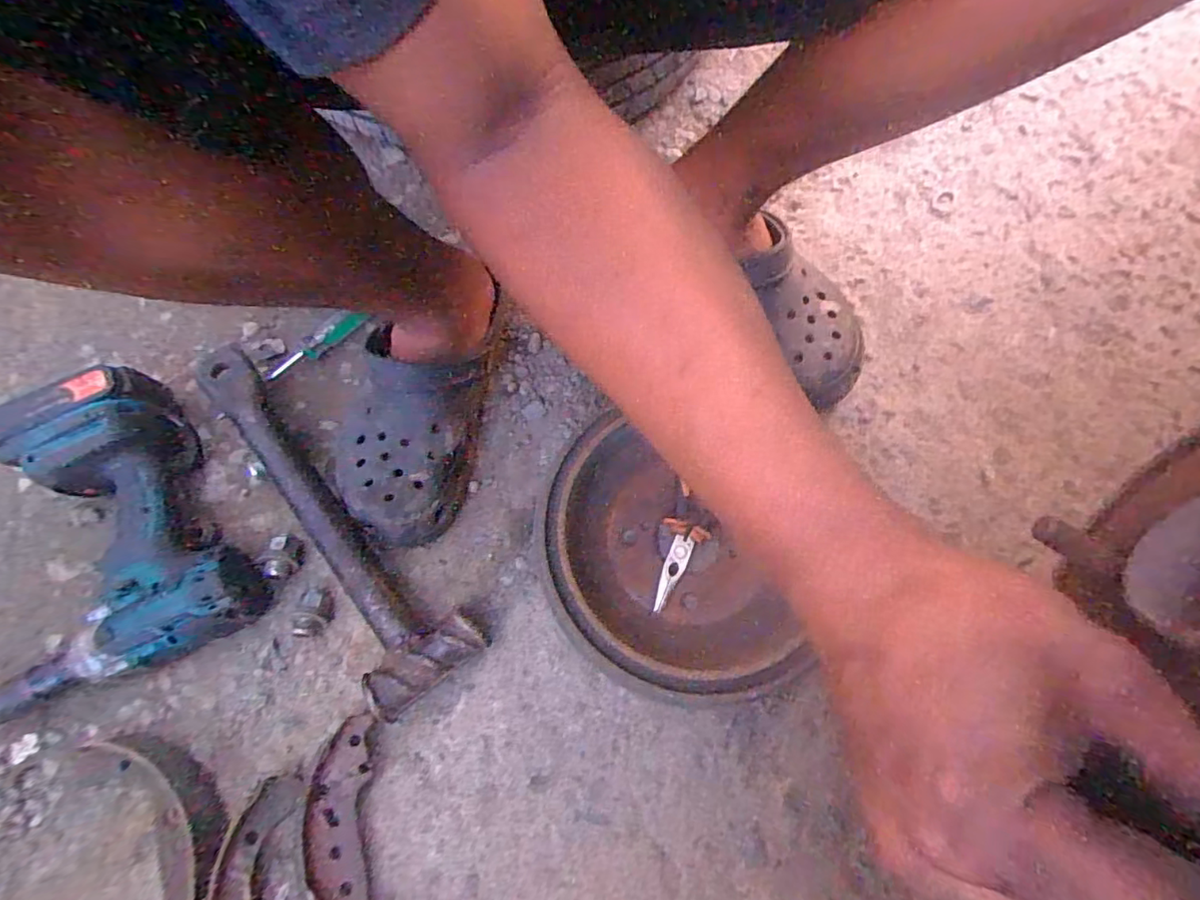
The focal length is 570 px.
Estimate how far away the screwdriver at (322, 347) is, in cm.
54.4
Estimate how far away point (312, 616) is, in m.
0.45
